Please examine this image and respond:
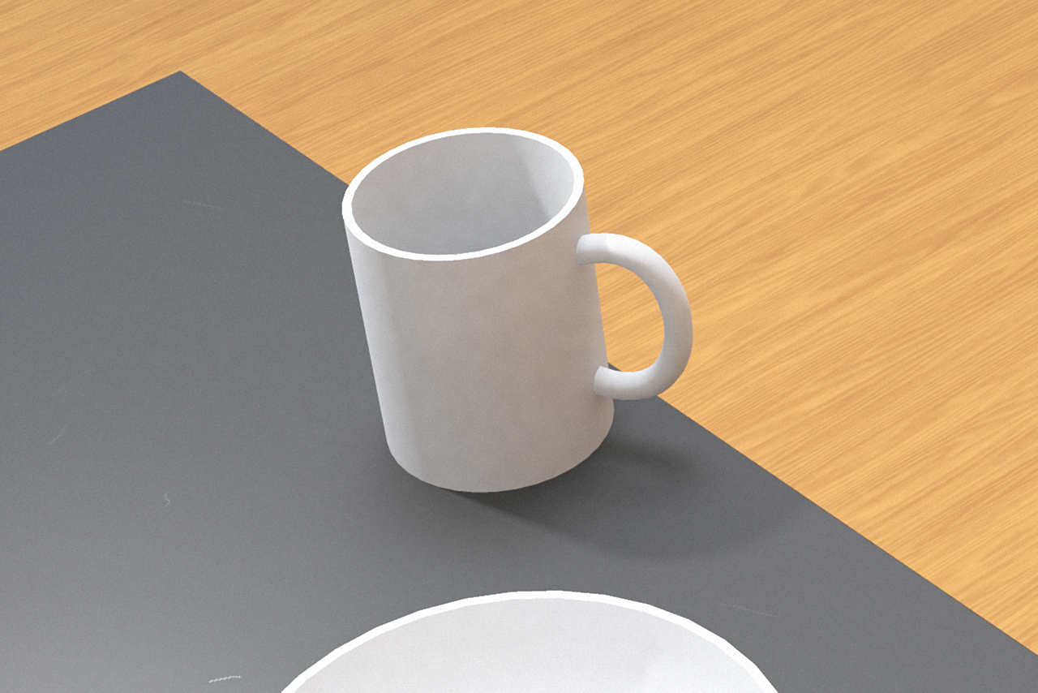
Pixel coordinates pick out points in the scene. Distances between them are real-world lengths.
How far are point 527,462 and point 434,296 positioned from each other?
76 millimetres

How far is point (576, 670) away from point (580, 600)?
0.02 m

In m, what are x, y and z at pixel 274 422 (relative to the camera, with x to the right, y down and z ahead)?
(-0.089, 0.028, 0.985)

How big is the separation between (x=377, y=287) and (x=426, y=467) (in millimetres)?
74

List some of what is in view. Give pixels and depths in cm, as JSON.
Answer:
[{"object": "mug", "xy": [498, 318], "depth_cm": 89.4}]

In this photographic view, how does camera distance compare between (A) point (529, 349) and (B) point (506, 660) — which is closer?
(B) point (506, 660)

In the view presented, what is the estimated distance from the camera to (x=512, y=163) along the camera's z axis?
0.95 meters

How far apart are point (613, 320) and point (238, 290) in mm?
1162

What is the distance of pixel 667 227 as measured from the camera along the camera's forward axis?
2.31m

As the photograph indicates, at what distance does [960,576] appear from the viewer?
1899 mm

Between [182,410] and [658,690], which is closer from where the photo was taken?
[658,690]

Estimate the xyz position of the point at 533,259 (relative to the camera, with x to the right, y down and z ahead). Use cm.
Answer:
(0.5, -2.9, 88.8)

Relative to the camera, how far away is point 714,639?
78.4 cm

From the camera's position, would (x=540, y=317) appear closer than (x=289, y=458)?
Yes

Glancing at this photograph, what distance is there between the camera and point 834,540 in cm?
89.2

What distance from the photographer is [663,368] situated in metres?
0.92

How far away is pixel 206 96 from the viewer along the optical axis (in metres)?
1.19

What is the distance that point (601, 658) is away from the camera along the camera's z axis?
31.86 inches
